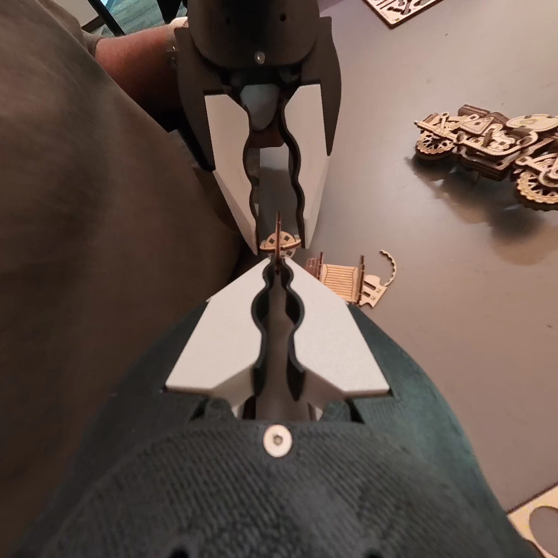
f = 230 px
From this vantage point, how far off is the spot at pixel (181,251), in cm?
approx. 19.2 centimeters
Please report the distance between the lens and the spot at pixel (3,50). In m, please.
approx. 0.139 meters
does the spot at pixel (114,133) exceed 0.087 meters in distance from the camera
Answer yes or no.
yes
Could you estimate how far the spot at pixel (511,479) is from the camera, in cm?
approx. 13.5 centimeters
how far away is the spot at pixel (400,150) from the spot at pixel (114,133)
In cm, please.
approx. 25.2 centimeters
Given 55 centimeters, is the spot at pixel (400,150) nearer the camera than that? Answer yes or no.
yes
